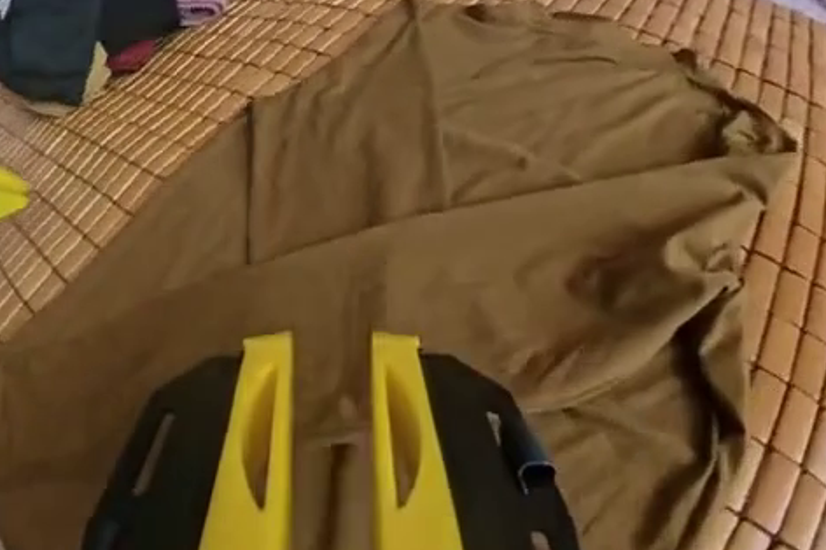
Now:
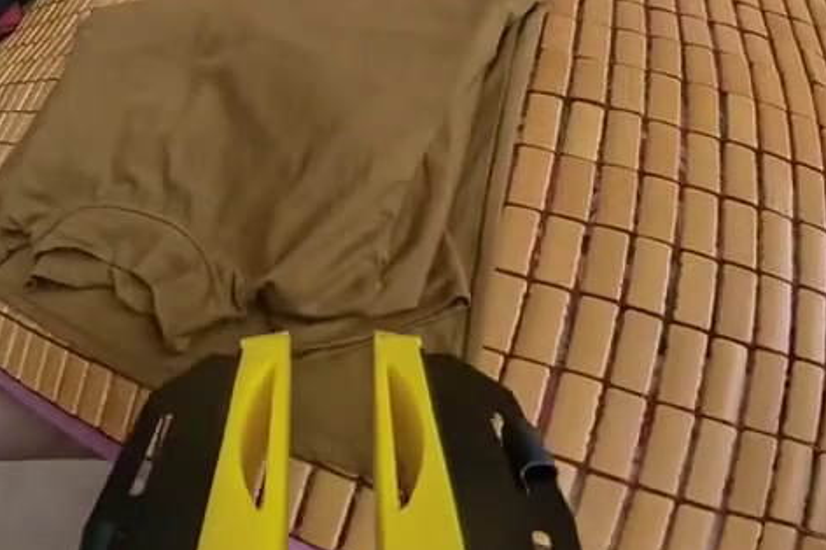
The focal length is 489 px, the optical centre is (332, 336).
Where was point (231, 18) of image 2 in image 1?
[410, 210]
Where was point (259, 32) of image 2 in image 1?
[445, 258]
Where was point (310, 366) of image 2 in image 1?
out of view
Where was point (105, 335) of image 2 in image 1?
out of view
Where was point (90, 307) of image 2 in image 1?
out of view
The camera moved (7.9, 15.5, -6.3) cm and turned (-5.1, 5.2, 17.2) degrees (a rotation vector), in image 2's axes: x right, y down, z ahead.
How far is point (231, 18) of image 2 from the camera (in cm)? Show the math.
Match in image 1: (410, 210)
Lens distortion: too large to triangulate
Depth ≈ 36.0 cm
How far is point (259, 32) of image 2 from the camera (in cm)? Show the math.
Match in image 1: (445, 258)
Lens distortion: too large to triangulate
Depth ≈ 34.2 cm
